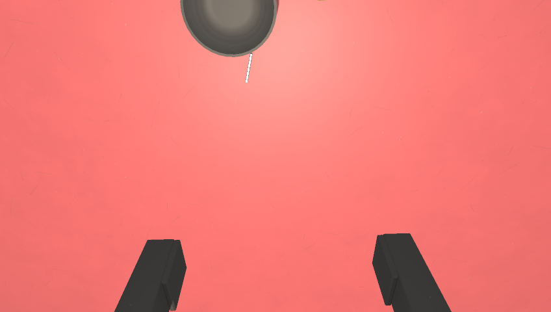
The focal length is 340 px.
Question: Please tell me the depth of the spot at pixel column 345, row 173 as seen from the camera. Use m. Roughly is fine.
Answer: Roughly 0.50 m.

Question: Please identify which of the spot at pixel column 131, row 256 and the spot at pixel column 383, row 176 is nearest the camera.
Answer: The spot at pixel column 383, row 176.

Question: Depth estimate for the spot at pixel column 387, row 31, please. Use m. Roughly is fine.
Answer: Roughly 0.39 m.

